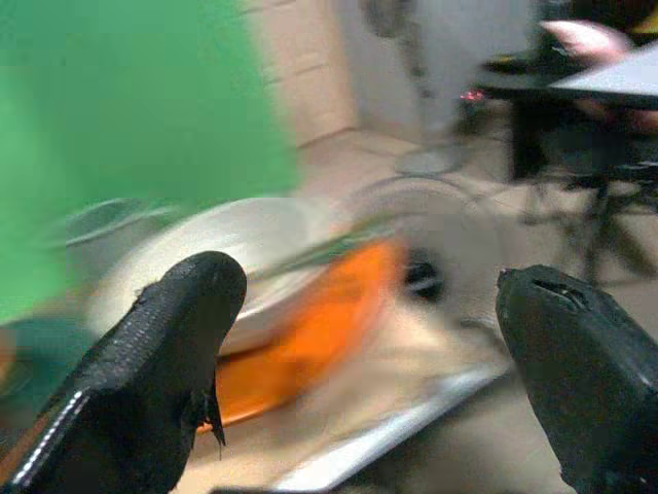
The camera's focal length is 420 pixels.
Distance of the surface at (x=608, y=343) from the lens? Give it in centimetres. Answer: About 6.6 centimetres from the camera.
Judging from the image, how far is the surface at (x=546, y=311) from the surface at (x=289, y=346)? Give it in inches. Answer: Best guess: 9.2 inches.
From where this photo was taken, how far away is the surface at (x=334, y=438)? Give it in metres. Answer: About 0.243 metres.
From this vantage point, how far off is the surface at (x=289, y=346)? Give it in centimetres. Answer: Maybe 29.5 centimetres.
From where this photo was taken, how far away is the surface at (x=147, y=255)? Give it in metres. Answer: The camera is 0.345 metres from the surface at (x=147, y=255).
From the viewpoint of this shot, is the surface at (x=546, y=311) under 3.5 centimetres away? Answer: no
